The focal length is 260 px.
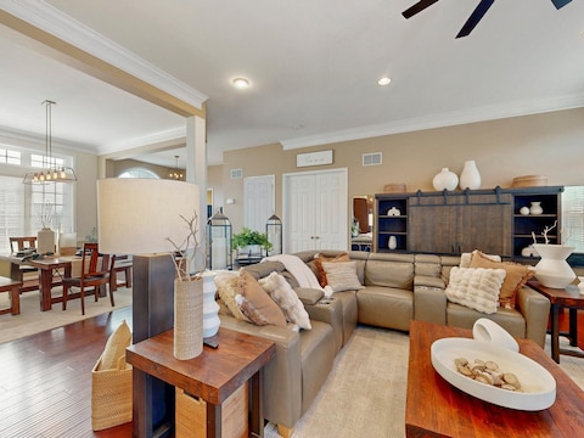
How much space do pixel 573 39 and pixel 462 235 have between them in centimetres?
244

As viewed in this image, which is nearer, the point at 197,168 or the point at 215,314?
the point at 215,314

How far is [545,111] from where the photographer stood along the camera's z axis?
3678mm

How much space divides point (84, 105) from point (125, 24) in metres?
2.40

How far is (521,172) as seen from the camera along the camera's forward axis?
385 cm

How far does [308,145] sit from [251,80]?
241cm

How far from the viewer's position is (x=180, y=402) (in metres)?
1.38

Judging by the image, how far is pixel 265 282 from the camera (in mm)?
1979

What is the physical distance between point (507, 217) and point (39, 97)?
6.82m

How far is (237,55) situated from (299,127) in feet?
7.35

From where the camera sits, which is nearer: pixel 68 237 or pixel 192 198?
pixel 192 198

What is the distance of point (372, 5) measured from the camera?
2.05 meters

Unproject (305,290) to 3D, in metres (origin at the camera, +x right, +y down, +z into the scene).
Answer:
(0.14, 0.69, 2.51)

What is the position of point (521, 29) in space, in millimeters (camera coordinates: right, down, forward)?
(2049, -1686, 2296)

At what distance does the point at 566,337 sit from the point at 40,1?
5602 millimetres

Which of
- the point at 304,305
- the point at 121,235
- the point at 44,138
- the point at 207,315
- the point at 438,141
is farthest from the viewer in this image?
the point at 44,138

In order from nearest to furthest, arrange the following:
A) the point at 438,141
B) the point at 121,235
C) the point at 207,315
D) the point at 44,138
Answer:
1. the point at 121,235
2. the point at 207,315
3. the point at 438,141
4. the point at 44,138

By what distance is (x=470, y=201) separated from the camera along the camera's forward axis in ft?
12.7

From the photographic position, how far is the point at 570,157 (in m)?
3.60

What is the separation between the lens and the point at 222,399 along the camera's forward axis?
1.07 m

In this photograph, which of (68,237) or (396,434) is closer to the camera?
(396,434)

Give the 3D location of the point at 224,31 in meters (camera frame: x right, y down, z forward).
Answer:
(-0.60, -1.68, 2.36)

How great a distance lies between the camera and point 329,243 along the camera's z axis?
17.4 ft
